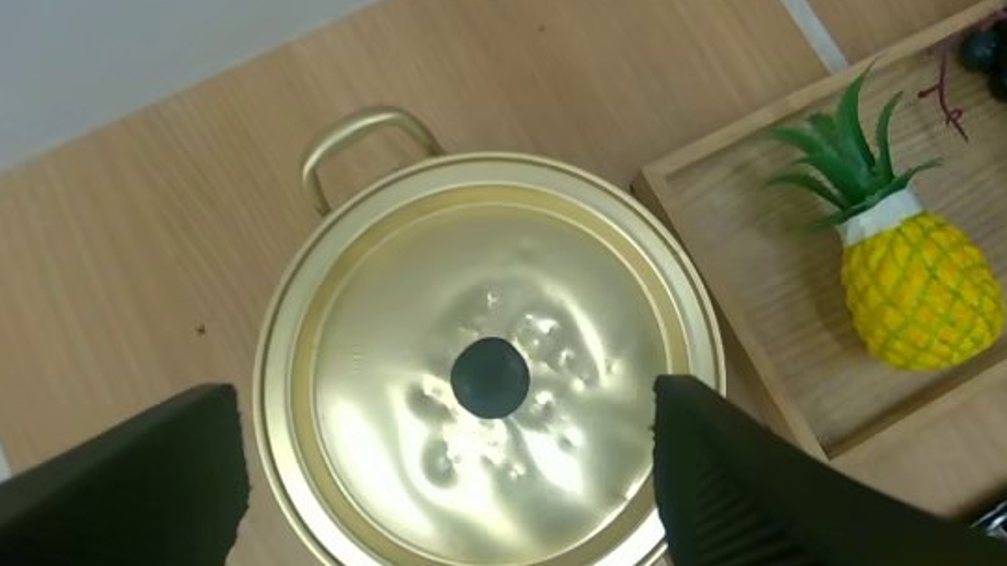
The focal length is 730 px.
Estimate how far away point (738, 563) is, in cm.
8.4
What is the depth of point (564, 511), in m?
0.26
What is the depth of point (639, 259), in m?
0.28
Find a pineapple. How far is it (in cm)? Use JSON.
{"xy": [924, 293], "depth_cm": 28.8}
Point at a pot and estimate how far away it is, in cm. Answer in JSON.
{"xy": [473, 324], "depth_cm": 26.5}
